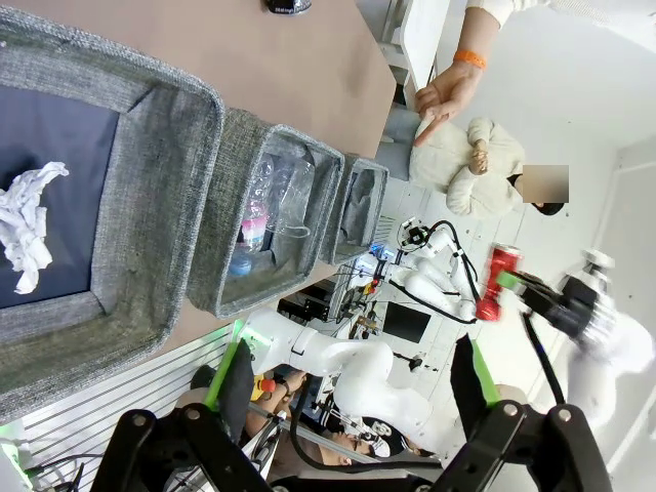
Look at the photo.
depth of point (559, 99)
2.588 m.
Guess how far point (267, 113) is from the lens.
0.476 m.
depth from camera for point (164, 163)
0.287 m.
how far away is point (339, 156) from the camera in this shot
0.565 m.
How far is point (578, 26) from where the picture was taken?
1.494 m.
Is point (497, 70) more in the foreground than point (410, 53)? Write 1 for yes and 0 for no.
0
